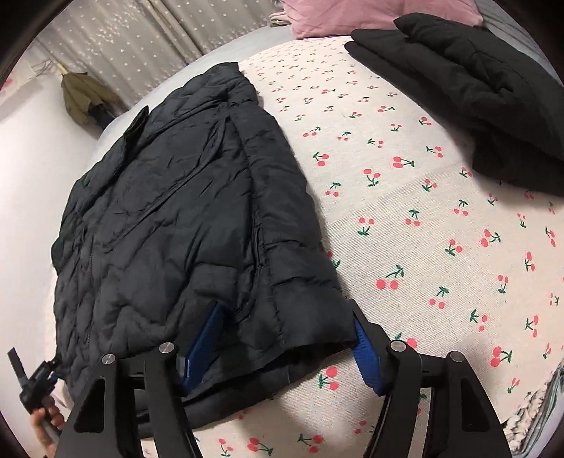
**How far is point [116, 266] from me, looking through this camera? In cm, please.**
I'd say 16.8 cm.

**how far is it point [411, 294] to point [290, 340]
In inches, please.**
Looks like 2.9 in.

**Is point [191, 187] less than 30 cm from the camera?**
Yes.

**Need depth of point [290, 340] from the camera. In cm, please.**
8.6 cm.

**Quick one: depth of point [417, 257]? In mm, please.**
Approximately 114 mm.

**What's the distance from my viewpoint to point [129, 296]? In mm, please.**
134 mm, roughly.

